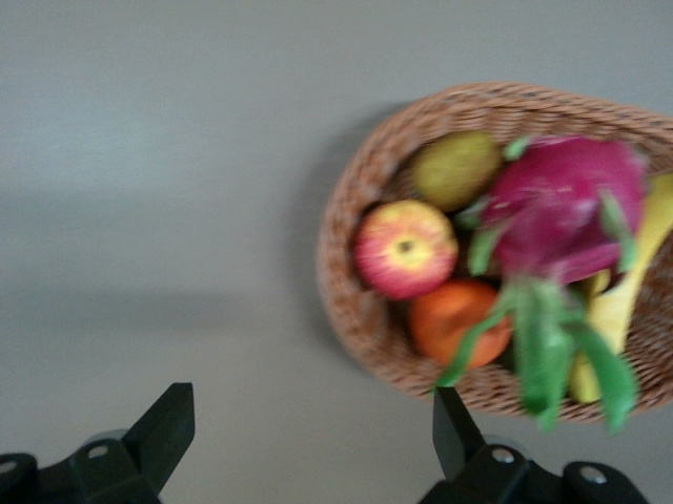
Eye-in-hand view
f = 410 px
(1) On screen, is the apple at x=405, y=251 positioned down or up compared with the yellowish-green lumpy fruit at x=456, y=167?
(a) down (b) up
Solution: (a) down
(2) Holding the gripper in place, would the yellowish-green lumpy fruit at x=456, y=167 need a rightward shift to come in line with it?
(a) Yes (b) No
Solution: (b) No
(3) Please indicate whether the robot's gripper is to the left or right of the apple in the image.
(a) left (b) right
Solution: (a) left
